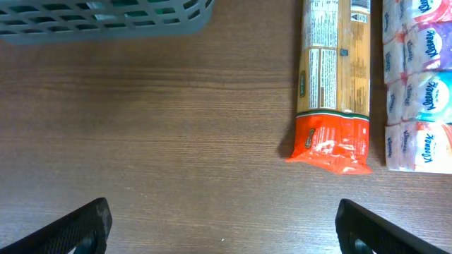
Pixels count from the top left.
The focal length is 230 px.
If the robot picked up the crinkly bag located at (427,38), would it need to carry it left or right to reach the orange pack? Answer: Left
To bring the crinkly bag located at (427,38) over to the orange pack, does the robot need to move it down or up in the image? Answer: Down
